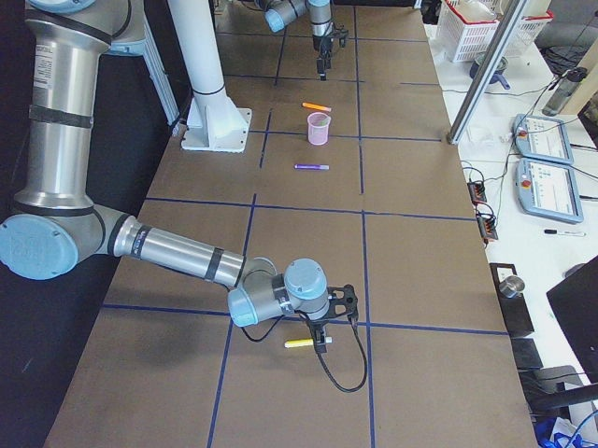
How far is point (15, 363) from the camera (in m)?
0.839
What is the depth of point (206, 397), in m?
0.896
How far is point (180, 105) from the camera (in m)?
1.413
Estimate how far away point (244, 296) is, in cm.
65.6
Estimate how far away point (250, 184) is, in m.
1.312
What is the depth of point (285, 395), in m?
0.899
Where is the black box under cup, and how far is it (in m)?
(515, 311), 1.067 m
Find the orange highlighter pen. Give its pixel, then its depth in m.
(324, 108), 1.571 m
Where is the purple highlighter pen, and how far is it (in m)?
(298, 165), 1.365 m
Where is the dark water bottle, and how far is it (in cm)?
(567, 82), 163.2 cm
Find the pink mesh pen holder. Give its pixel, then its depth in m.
(318, 127), 1.396 m
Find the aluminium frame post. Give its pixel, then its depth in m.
(509, 15), 1.028 m
